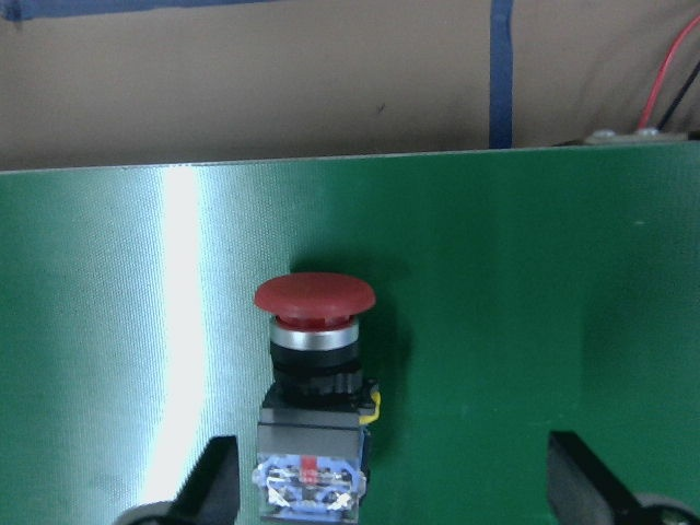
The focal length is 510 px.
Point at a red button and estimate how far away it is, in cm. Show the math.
Location: (312, 300)
Endpoints: (255, 300), (374, 300)
Apparent span = 374 - 255 = 119 px
Actual span ≈ 3.9 cm
Distance from the camera = focal length × actual span / apparent span = 510 × 3.9 / 119 = 16.7 cm
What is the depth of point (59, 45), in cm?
25.0
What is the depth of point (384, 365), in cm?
18.6
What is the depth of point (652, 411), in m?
0.179
